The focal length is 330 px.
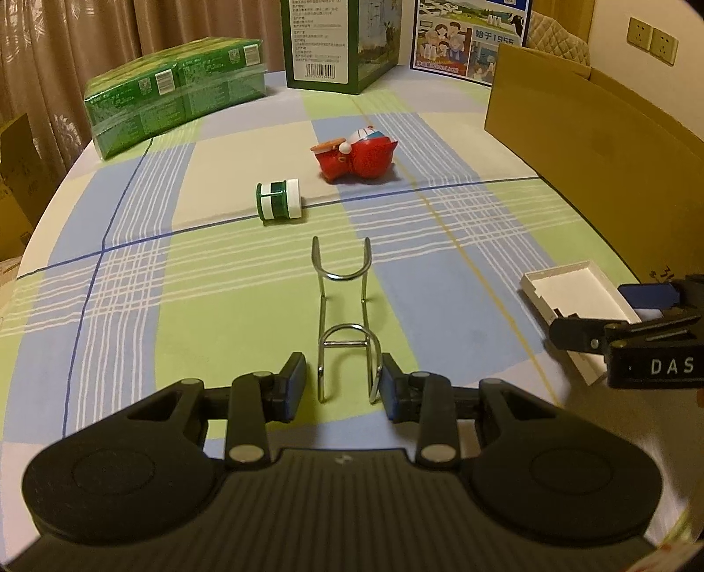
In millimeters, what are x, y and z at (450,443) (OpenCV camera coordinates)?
(24, 36, 64)

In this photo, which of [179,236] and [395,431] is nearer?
[395,431]

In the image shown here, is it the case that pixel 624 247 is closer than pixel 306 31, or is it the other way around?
pixel 624 247

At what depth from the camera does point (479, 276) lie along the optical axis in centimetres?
21.5

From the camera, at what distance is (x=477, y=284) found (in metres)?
0.211

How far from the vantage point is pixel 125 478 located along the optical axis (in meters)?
0.044

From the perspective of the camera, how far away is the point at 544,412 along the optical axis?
71 mm

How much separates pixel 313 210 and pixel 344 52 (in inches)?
12.02

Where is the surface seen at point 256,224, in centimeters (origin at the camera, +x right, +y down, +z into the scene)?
(-6.8, -4.4, 24.9)

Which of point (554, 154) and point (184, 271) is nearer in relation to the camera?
point (184, 271)

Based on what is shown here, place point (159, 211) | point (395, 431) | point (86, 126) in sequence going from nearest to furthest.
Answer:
point (395, 431) → point (159, 211) → point (86, 126)

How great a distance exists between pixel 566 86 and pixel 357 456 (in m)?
0.350

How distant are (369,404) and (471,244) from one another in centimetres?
14.5

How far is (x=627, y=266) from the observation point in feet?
0.731

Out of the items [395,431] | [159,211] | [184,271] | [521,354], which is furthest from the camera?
[159,211]

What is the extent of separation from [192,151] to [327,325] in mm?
280

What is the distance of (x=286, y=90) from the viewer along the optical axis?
458mm

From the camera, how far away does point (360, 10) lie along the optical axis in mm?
342

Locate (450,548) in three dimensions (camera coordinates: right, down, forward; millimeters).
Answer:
(16, 41, 36)

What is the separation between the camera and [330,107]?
1.337ft

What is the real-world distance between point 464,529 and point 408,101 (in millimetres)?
506

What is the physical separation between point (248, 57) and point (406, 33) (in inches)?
14.42

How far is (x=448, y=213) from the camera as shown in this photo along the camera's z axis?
26.0 cm
